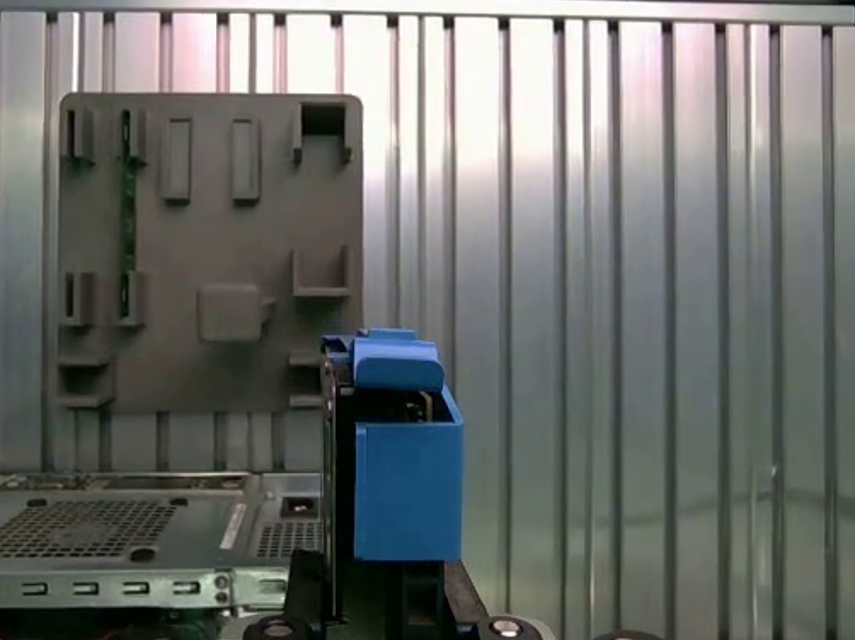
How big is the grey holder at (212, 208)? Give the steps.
True size ≈ 21.5 cm
Opposite edges: (207, 96), (207, 411)
Apparent size = 411 - 96 = 315 px
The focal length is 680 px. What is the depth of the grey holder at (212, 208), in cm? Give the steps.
Depth = focal length × true size / apparent size = 680 × 21.5 / 315 = 46.4 cm
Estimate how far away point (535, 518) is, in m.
0.47
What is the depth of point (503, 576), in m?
0.47
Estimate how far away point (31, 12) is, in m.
0.46
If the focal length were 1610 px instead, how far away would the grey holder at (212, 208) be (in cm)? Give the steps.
Depth = focal length × true size / apparent size = 1610 × 21.5 / 315 = 109.9 cm
